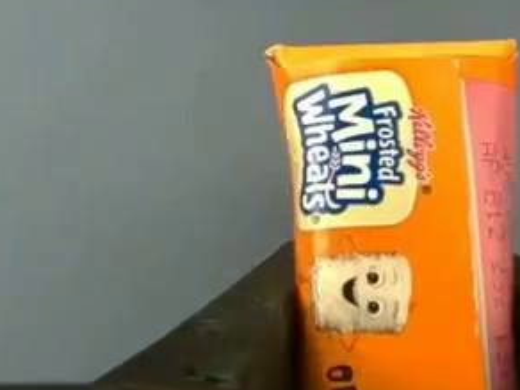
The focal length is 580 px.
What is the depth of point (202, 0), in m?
0.22
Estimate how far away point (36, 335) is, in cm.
20.1
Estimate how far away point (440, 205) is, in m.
0.08
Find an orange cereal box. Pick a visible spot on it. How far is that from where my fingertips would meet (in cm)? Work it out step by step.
Where the fingertips would meet: at (394, 266), depth: about 11.0 cm
Orange cereal box: at (398, 109), depth: about 8.3 cm
Ahead = object depth - fingertip depth = 8.3 - 11.0 = -2.7 cm
Right of the fingertips: about -0.2 cm
Down from the fingertips: about -2.7 cm
Total distance = sqrt(ahead^2 + right^2 + down^2) = sqrt((-2.7)^2 + (-0.2)^2 + (-2.7)^2) = 3.8 cm
